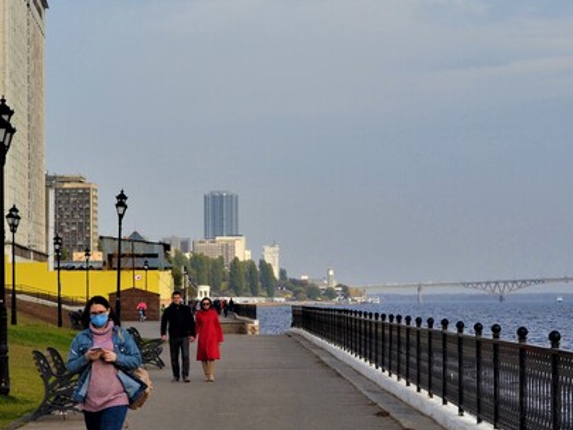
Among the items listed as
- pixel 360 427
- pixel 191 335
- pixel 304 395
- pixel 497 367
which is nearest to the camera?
pixel 497 367

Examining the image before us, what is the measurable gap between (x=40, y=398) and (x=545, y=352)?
45.2ft

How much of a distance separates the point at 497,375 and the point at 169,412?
7456 mm

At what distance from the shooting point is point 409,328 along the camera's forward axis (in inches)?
928

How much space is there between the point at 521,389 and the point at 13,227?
46191 millimetres

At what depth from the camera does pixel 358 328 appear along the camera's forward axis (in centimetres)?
3495

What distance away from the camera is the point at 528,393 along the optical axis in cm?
1320

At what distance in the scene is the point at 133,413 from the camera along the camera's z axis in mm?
20344

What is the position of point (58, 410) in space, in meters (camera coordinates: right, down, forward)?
(-3.46, 2.98, 19.90)

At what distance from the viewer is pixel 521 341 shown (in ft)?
47.0

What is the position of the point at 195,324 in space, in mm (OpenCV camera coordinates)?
(-2120, 2569, 30904)

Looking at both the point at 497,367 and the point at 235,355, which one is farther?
the point at 235,355

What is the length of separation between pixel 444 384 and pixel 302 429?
2359mm

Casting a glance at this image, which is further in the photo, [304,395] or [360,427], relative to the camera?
[304,395]

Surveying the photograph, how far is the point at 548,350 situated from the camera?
40.1ft

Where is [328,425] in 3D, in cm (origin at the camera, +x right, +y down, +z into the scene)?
(59, 295, 1854)

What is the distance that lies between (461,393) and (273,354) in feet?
82.9

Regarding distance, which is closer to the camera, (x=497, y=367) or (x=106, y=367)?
(x=106, y=367)

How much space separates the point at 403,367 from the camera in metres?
24.4

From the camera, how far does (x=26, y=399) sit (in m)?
23.5

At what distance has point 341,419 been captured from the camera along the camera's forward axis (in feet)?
63.6

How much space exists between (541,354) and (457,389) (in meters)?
5.29

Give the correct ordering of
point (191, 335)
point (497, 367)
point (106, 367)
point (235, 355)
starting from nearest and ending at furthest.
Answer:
point (106, 367) < point (497, 367) < point (191, 335) < point (235, 355)
